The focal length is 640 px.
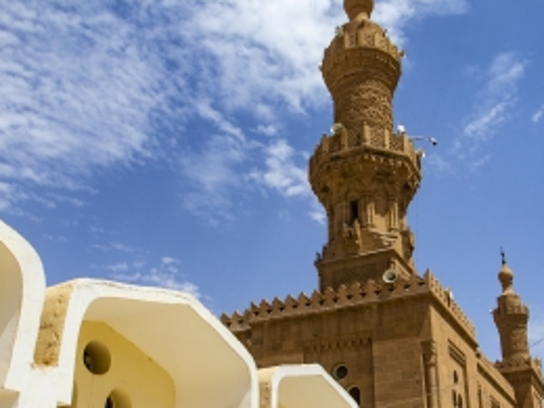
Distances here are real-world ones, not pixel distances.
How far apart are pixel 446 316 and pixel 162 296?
1384cm

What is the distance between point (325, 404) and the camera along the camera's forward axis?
11069 mm

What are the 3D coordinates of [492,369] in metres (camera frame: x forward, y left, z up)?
(24.85, -9.05, -6.76)

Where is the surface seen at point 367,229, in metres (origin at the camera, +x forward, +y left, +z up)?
(23.32, -3.55, -0.96)

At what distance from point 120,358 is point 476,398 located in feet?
53.4

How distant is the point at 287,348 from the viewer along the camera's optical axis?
65.3 ft

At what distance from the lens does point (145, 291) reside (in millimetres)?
7709

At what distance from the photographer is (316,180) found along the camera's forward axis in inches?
991

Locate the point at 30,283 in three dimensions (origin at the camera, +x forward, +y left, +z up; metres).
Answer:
(5.90, 2.05, -0.72)

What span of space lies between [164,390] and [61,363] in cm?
323

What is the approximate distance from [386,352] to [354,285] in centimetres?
242

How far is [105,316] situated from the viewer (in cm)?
811

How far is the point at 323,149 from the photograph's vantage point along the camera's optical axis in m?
25.1

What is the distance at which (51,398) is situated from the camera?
572cm

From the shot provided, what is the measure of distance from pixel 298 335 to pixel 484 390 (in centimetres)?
829

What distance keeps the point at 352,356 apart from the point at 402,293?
242 centimetres

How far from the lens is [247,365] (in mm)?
8651

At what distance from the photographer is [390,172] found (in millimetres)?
24177
